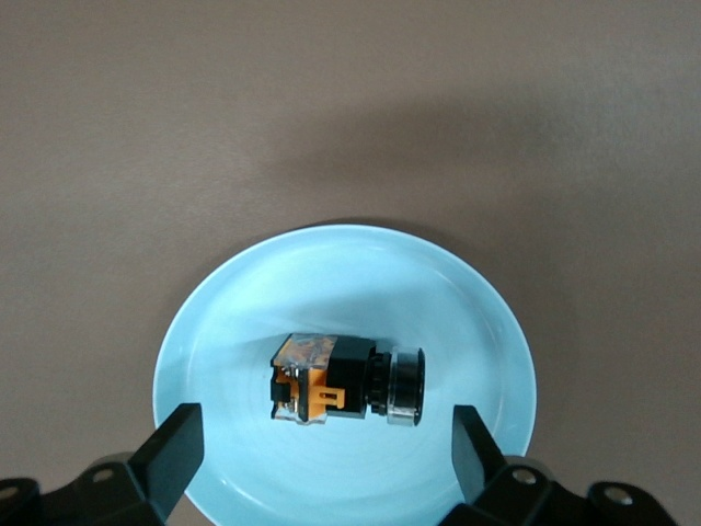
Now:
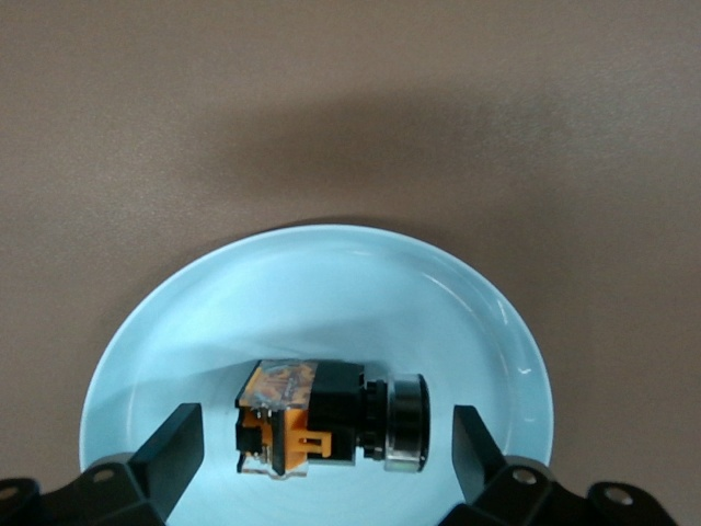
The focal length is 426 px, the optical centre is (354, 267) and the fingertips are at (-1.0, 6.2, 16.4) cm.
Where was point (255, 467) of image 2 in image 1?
[285, 415]
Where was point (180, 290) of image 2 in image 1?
[229, 276]
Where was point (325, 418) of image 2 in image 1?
[340, 378]
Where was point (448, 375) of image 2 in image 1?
[446, 351]
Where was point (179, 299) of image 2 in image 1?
[228, 283]
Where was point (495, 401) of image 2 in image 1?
[486, 376]
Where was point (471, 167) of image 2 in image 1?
[470, 173]
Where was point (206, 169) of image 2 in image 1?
[251, 179]
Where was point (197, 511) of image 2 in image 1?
[238, 450]
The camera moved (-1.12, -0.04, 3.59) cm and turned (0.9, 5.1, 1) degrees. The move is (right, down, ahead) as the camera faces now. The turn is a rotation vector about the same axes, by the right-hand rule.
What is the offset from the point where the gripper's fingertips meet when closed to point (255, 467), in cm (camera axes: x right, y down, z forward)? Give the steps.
Same point in image 1: (285, 415)
Lens distortion: small
Corrected for the turn = (285, 415) rotated by (-0.9, -5.1, -1) degrees = (248, 427)
Parallax in y = 427 - 467 = -40 px
Pixels from centre = 427 - 267 = 160 px
Depth = (focal length * move down - pixels from centre * move ahead) / parallax = (426 * (-0.04) - 160 * 3.59) / (-40) = (-17.04 - 574.4) / (-40) = -591.44 / (-40) = 14.8 cm
Right of the camera = (x - centre x) * depth / focal length = (255 - 354) * 14.8 / 426 = -3.4 cm
Down from the camera = (y - centre y) * depth / focal length = (467 - 267) * 14.8 / 426 = 6.9 cm
From the fingertips = (right, down, depth) - fingertips = (-3.4, 6.9, 14.8) - (-1.0, 6.2, 16.4) = (-2.4, 0.7, -1.6) cm
Is that point where the fingertips would close? maybe
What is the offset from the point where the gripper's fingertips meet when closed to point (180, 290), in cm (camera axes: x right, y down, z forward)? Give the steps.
Same point in image 1: (229, 276)
Lens distortion: small
Corrected for the turn = (229, 276) rotated by (-0.9, -5.1, -1) degrees = (187, 286)
Parallax in x = 187 - 180 = 7 px, too small to triangulate
Estimated depth ~ 15.1 cm
Right of the camera = (x - centre x) * depth / focal length = (180 - 354) * 15.1 / 426 = -6.2 cm
Down from the camera = (y - centre y) * depth / focal length = (290 - 267) * 15.1 / 426 = 0.8 cm
From the fingertips = (right, down, depth) - fingertips = (-6.2, 0.8, 15.1) - (-1.0, 6.2, 16.4) = (-5.2, -5.4, -1.3) cm
Is that point where the fingertips would close? no
